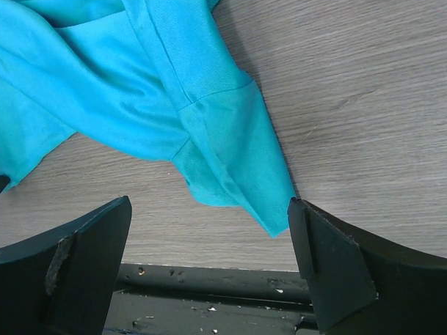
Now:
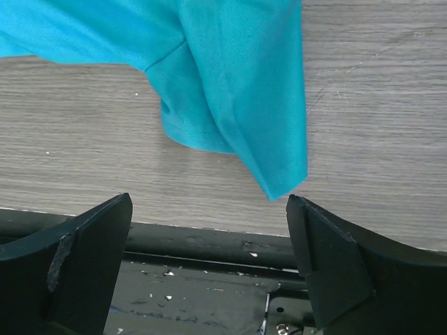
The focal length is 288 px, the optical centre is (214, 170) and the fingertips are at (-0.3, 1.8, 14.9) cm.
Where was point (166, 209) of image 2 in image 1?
[200, 254]
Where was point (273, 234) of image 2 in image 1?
[285, 270]
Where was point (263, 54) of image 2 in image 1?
[237, 136]
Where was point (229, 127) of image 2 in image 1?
[230, 187]
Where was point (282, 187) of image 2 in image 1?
[278, 226]
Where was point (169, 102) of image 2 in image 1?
[187, 177]
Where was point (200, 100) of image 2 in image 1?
[208, 171]
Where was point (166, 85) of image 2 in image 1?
[184, 166]
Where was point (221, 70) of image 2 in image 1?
[212, 151]
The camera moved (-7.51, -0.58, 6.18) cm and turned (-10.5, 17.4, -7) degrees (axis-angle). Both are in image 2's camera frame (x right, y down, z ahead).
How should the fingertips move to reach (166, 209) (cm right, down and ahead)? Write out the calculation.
In image 1: (200, 254)
Lens distortion: small
Corrected for the turn = (200, 254) rotated by (10.5, -17.4, 7) degrees = (103, 195)
Disparity in x = 103 - 166 = -63 px
Pixels from centre = 103 - 214 = -111 px
Depth = (focal length · move right - pixels from centre · move ahead) / disparity = (288 · (-7.51) - (-111) · 6.18) / (-63) = (-2162.88 - (-685.98)) / (-63) = -1476.9 / (-63) = 23.4 cm
Right of the camera = (x - centre x) · depth / focal length = (166 - 214) · 23.4 / 288 = -3.9 cm
Down from the camera = (y - centre y) · depth / focal length = (209 - 170) · 23.4 / 288 = 3.2 cm
From the fingertips = (right, down, depth) - fingertips = (-3.9, 3.2, 23.4) - (-0.3, 1.8, 14.9) = (-3.6, 1.4, 8.5) cm
Is that point where the fingertips would close? no
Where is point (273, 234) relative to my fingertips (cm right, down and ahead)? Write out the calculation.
In image 1: (285, 270)
Lens distortion: small
Corrected for the turn = (285, 270) rotated by (10.5, -17.4, 7) degrees = (186, 214)
Disparity in x = 186 - 273 = -87 px
Pixels from centre = 186 - 214 = -28 px
Depth = (focal length · move right - pixels from centre · move ahead) / disparity = (288 · (-7.51) - (-28) · 6.18) / (-87) = (-2162.88 - (-173.04)) / (-87) = -1989.84 / (-87) = 22.9 cm
Right of the camera = (x - centre x) · depth / focal length = (273 - 214) · 22.9 / 288 = 4.7 cm
Down from the camera = (y - centre y) · depth / focal length = (234 - 170) · 22.9 / 288 = 5.1 cm
From the fingertips = (right, down, depth) - fingertips = (4.7, 5.1, 22.9) - (-0.3, 1.8, 14.9) = (5.0, 3.3, 8.0) cm
Is that point where the fingertips would close? no
